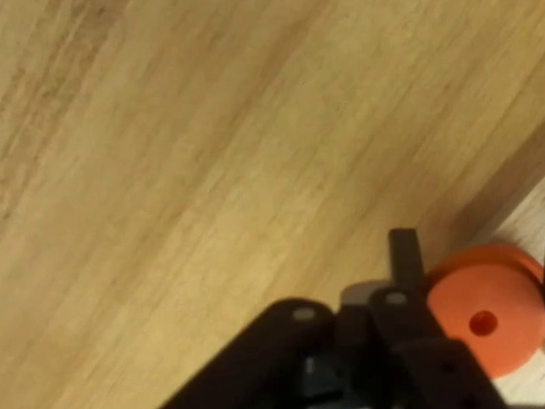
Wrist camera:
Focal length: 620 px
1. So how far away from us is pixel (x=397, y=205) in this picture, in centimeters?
19.9 centimeters.
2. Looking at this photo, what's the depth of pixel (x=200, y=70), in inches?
7.7 inches.
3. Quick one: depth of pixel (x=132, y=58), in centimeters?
19.7 centimeters.
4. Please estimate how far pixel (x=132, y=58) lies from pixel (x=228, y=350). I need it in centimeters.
11.6 centimeters.
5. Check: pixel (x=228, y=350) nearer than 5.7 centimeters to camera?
No.
